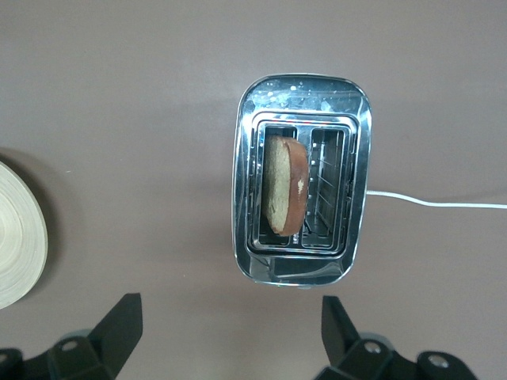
| the bread at pixel (284, 194) gripper-relative location | Right by 43 millimeters, then up by 38 millimeters, then forward by 160 millimeters. |
| the toaster at pixel (301, 104) ahead of fingertips along the gripper's pointing direction | 185 millimeters. |
| sideways alignment to the toaster at pixel (301, 104) | Right by 62 millimeters. |
